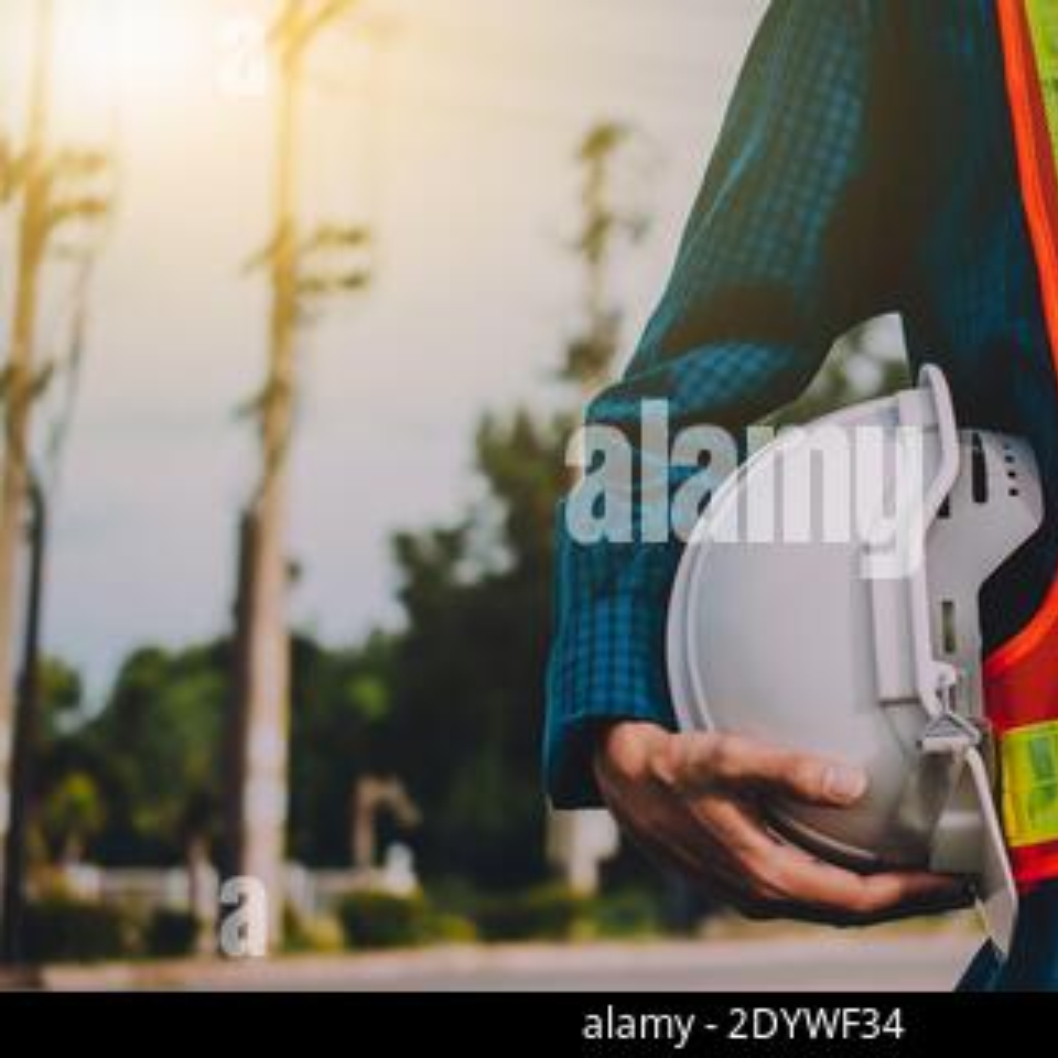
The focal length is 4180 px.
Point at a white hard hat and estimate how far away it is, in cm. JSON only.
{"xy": [861, 626], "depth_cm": 193.3}
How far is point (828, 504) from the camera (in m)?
1.954
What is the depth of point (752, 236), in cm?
208.6
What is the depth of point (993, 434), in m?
1.995
